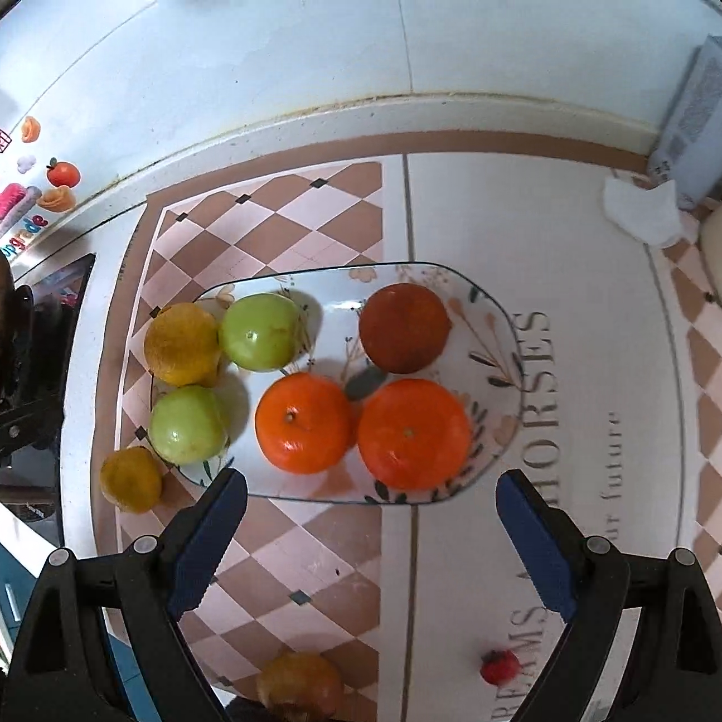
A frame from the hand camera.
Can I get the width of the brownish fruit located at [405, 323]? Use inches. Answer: About 2 in
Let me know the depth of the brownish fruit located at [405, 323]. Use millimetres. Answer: About 188 mm
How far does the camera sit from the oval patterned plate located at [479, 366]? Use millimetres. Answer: About 222 mm
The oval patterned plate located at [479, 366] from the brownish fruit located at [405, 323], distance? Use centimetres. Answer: About 7 cm
